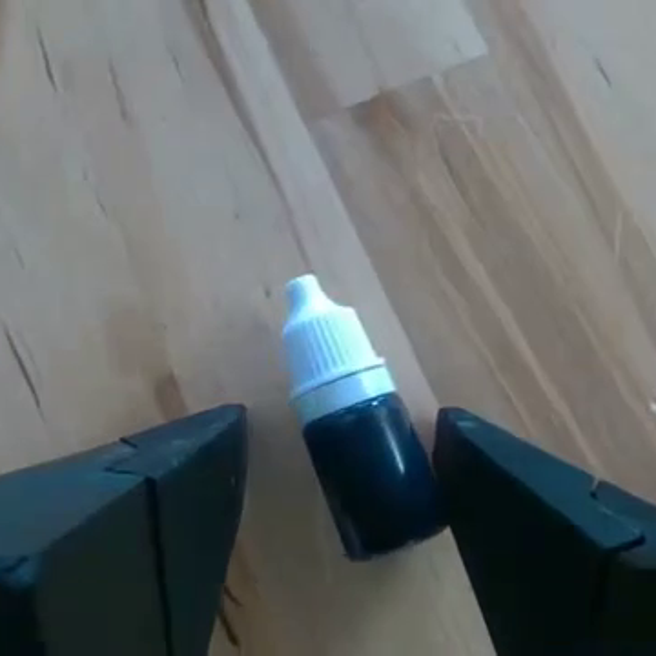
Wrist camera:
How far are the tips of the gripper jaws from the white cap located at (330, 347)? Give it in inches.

0.9 in

